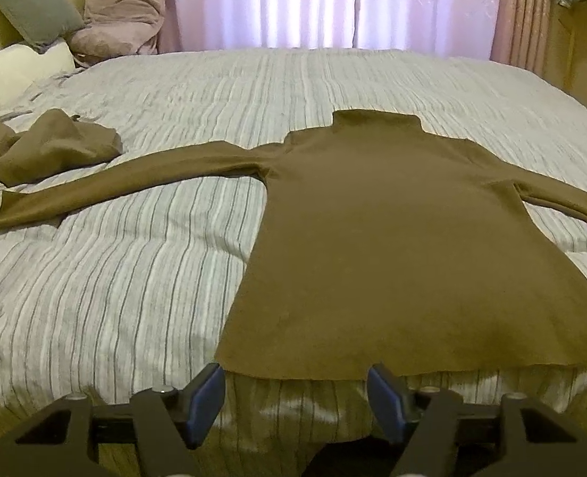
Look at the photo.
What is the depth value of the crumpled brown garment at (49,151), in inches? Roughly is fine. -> 22
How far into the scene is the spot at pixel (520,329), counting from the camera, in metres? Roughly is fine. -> 0.31
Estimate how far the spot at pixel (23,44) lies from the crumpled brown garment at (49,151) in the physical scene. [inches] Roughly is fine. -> 41
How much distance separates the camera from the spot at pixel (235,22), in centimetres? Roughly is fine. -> 186
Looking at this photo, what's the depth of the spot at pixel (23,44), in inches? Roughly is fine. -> 44
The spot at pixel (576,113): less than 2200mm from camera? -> Yes
